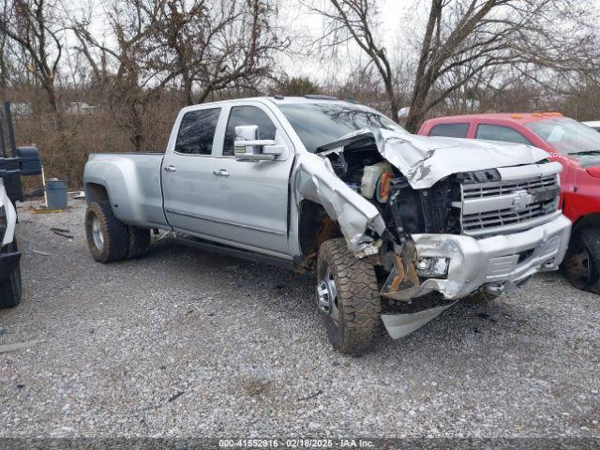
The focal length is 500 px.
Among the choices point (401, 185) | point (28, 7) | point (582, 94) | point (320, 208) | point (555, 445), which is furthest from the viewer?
point (28, 7)

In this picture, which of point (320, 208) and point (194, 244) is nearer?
point (320, 208)

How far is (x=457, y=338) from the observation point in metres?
3.91

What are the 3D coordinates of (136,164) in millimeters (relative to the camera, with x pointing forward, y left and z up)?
(6062, 1969, 728)

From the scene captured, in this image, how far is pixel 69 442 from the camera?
2764mm

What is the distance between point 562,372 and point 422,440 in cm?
131

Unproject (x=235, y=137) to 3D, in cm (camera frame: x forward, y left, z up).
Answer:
(477, 61, 83)

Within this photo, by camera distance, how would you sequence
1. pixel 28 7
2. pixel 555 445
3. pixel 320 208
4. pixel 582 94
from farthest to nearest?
pixel 28 7 → pixel 582 94 → pixel 320 208 → pixel 555 445

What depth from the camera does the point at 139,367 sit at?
11.9 ft

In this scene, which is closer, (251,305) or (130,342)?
(130,342)

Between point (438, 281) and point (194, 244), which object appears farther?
point (194, 244)

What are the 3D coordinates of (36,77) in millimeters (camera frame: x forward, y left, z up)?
(18984, 9946, 5565)

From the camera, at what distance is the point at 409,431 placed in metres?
2.81

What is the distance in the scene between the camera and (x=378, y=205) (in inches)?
134

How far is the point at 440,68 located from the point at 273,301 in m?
10.8

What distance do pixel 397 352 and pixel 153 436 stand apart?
1.81 metres

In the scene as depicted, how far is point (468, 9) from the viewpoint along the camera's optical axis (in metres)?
12.7

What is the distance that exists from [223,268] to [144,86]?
35.7ft

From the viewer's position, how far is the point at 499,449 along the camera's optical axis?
262 cm

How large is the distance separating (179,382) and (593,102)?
40.1 ft

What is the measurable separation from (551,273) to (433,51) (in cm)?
929

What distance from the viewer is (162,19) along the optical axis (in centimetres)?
1470

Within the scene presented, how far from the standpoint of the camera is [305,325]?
4.26 metres
